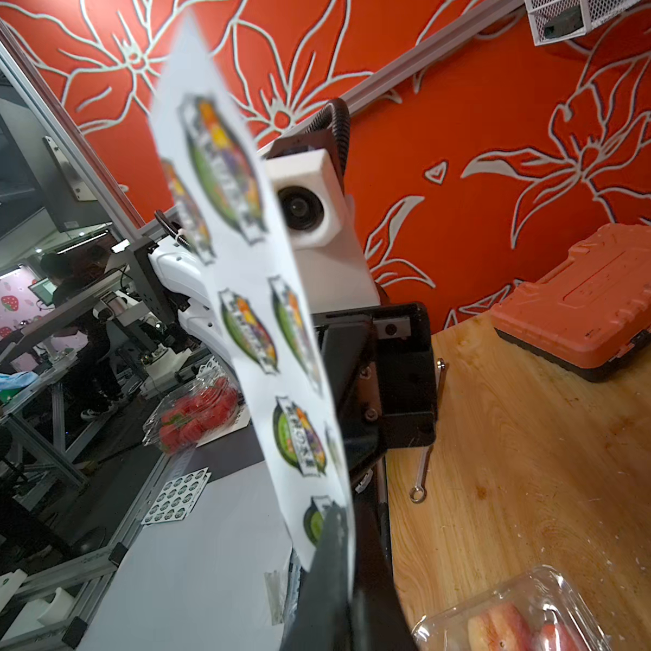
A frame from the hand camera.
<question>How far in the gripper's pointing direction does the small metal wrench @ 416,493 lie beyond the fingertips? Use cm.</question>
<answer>25.5 centimeters ahead.</answer>
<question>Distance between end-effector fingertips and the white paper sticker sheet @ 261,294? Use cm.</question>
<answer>6.2 centimeters away.</answer>
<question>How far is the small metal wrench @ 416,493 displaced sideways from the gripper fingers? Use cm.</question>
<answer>8.2 centimeters to the right, more or less.</answer>
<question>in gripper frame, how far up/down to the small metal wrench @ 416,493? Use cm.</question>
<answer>The gripper should go 30.1 centimeters down.</answer>
